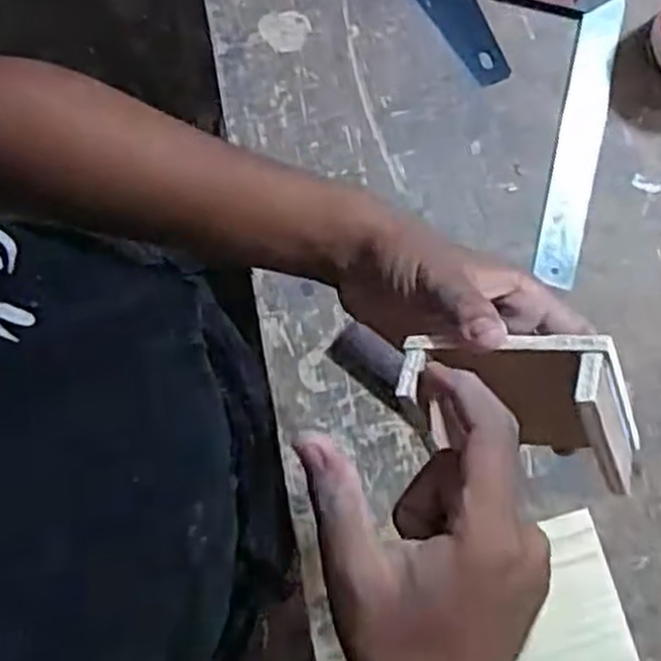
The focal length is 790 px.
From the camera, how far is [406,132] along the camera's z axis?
708 millimetres

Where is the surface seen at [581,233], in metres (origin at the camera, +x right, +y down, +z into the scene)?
(0.222, -0.086, 0.689)

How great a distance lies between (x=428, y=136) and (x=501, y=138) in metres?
0.07

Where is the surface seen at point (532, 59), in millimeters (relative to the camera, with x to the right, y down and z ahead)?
(190, -254, 710)

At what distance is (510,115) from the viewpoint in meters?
0.70

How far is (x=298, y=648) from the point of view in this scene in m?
0.65

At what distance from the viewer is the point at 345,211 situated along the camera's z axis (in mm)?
425

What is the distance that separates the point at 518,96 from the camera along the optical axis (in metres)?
0.70

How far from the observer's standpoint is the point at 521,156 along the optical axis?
69.6 centimetres

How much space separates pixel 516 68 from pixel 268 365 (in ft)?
1.16

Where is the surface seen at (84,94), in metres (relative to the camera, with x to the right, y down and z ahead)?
(-0.138, -0.133, 0.435)

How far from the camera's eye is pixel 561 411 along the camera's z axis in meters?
0.38

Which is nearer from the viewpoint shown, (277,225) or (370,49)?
(277,225)

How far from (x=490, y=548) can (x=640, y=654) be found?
43.3 centimetres

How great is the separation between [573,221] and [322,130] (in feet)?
0.78

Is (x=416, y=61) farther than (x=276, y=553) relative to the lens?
Yes

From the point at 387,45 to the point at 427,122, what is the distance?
3.34 inches

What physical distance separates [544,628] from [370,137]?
427 millimetres

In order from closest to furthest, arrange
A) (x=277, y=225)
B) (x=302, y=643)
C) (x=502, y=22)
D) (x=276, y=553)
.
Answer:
(x=277, y=225) < (x=276, y=553) < (x=302, y=643) < (x=502, y=22)

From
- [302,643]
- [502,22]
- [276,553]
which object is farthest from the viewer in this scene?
[502,22]

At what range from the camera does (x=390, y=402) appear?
0.68 m

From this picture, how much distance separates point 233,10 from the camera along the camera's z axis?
2.346 feet
